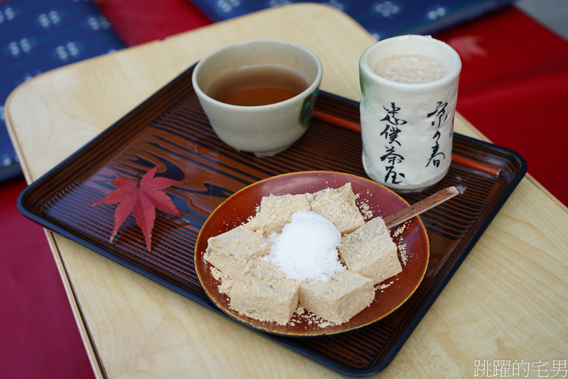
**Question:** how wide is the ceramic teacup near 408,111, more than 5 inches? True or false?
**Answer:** false

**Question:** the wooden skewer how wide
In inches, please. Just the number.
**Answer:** 0.3

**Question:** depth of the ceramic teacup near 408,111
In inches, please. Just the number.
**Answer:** 18.0

